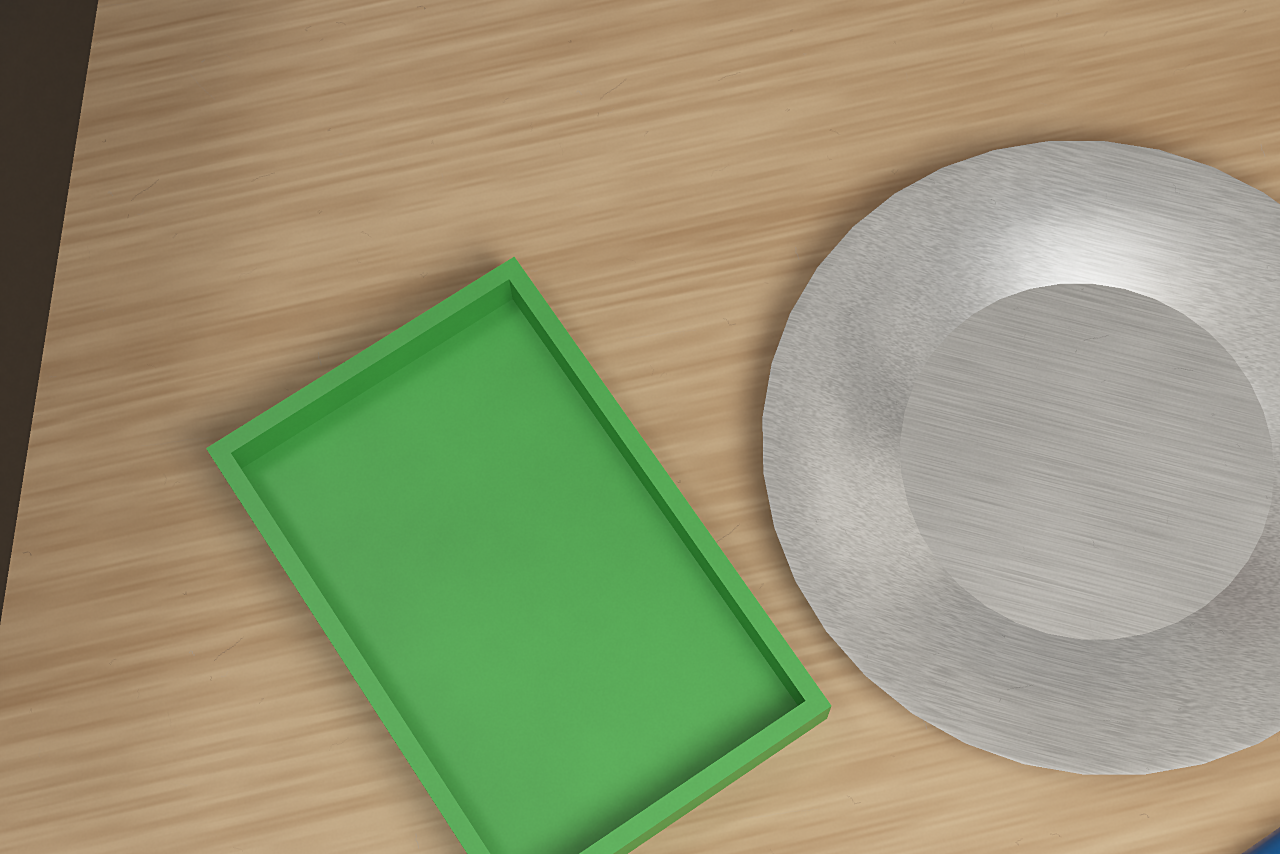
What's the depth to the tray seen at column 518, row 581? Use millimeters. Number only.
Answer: 744
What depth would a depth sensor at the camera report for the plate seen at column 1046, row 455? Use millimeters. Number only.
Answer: 754
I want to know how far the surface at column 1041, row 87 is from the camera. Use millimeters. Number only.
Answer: 798
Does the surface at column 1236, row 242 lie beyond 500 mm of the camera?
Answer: yes
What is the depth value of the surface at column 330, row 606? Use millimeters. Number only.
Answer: 742
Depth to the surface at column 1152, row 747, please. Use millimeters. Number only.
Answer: 712
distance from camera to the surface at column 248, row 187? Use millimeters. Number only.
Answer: 789
